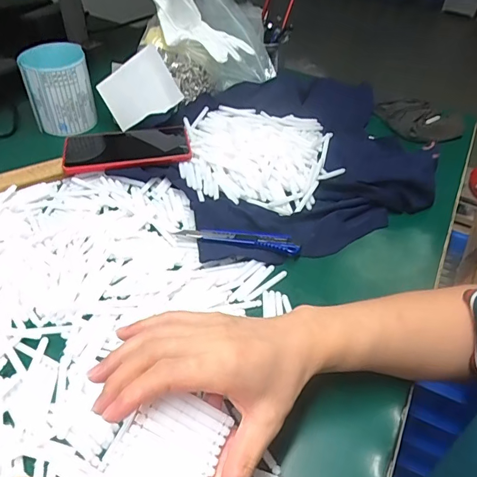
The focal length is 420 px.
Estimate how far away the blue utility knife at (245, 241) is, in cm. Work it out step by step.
Edges: (176, 232), (299, 253)
Physical size across the view ≈ 14.0 cm
Apparent size = sqrt((299 - 176)^2 + (253 - 232)^2) = 125 px
Depth = focal length * physical size / apparent size = 420 * 14.0 / 125 = 47.0 cm
